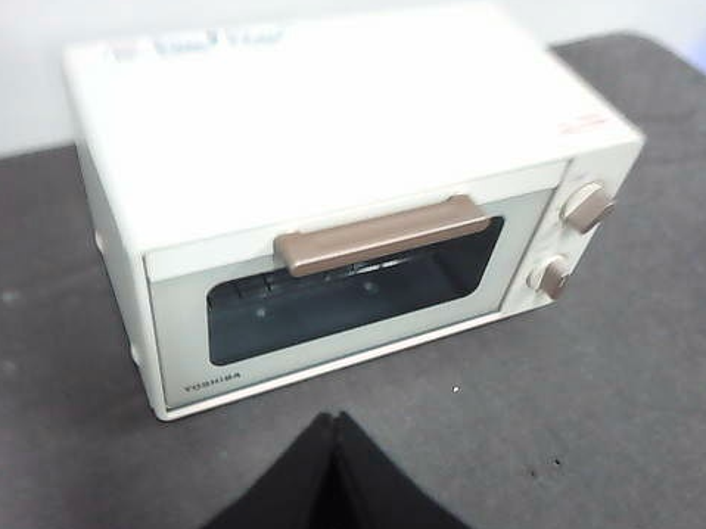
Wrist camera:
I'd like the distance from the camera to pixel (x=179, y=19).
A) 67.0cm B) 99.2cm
A
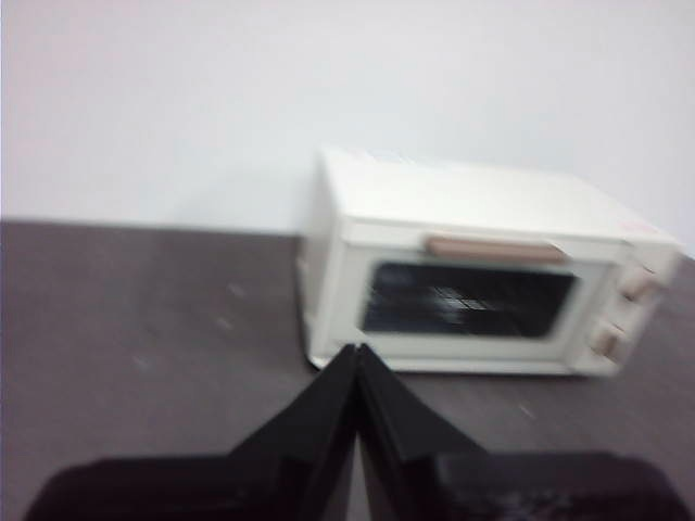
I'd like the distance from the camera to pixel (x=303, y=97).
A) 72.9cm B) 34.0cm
A
